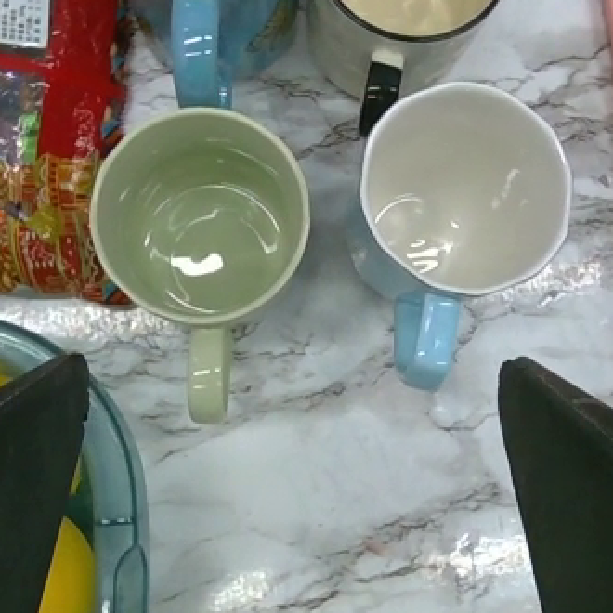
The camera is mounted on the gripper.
Q1. To widen the gap between the green cup and the handle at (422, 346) by moving only the green cup, should it be shoved right or left in the image?
A) left B) right
A1. A

Q2. Sliding the handle toward the green cup? Push it left or right, as the camera sees it?
A) left B) right
A2. A

Q3. Calling sorted(objects, key=lambda o: o.y) on pixel coordinates with y pointing down, which is last, the handle or the green cup?
A) the handle B) the green cup
A3. A

